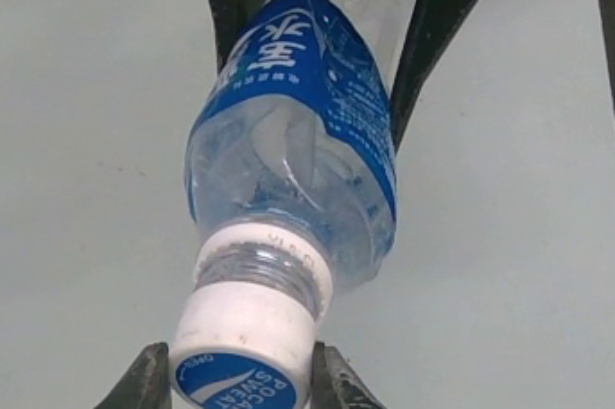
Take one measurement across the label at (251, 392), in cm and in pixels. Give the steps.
Real span ≈ 2.4 cm
Edges: (179, 368), (293, 406)
Span in pixels = √((293 − 179)² + (406 − 368)²) = 120 px
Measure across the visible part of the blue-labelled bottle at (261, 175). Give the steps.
Real span ≈ 5.5 cm
Edges: (187, 170), (394, 186)
Span in pixels = √((394 − 187)² + (186 − 170)²) = 208 px
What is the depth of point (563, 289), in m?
0.39
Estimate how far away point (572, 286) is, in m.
0.39
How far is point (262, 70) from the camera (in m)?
0.18
